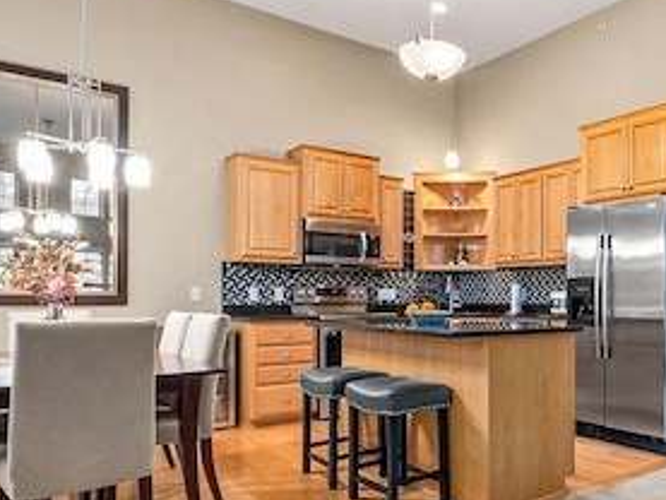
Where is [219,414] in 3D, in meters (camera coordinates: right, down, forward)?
(-0.81, 1.30, 5.28)

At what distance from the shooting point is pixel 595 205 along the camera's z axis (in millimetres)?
4433

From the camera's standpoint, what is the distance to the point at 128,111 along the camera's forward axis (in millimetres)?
5608

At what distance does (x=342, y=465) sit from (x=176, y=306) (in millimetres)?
2329

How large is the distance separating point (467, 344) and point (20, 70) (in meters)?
3.98

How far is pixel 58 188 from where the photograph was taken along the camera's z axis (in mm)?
5375

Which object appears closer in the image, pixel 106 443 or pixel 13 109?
pixel 106 443

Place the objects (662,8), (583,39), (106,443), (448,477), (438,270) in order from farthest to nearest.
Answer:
(438,270) → (583,39) → (662,8) → (448,477) → (106,443)

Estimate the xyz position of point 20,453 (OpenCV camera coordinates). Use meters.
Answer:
(-0.99, 0.69, 2.43)

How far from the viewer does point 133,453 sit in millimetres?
2578

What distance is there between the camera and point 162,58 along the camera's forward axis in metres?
5.78

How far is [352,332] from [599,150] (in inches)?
92.6

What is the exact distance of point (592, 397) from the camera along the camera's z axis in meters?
4.26

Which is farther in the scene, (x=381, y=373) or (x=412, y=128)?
(x=412, y=128)

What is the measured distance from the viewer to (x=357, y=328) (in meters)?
3.59

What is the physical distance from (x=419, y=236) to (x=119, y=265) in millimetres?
2751

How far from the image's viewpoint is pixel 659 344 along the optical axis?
3.74m

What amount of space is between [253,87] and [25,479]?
433 cm

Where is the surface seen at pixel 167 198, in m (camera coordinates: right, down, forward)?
(-1.25, -0.40, 5.72)

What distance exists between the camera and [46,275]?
378cm

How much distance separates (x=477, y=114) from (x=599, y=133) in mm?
2448

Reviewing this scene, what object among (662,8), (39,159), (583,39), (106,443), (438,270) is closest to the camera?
(106,443)

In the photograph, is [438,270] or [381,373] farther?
[438,270]
